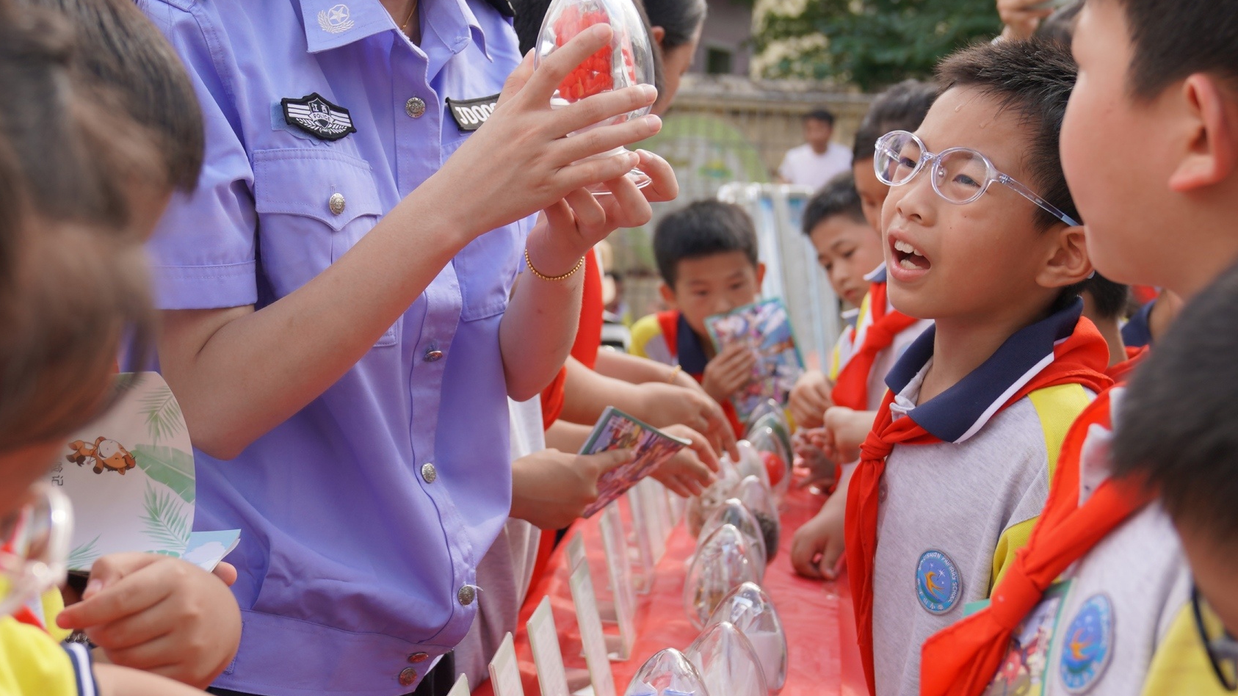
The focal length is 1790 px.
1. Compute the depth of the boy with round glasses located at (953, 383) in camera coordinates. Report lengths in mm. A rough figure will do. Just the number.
1460
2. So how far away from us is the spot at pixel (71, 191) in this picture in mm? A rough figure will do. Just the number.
744
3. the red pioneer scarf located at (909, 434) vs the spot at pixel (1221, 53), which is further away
red pioneer scarf located at (909, 434)
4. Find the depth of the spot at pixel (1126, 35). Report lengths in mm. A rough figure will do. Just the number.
994
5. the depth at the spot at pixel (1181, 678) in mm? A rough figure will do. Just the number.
855
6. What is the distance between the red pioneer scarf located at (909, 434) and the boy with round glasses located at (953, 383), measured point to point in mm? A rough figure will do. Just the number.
77
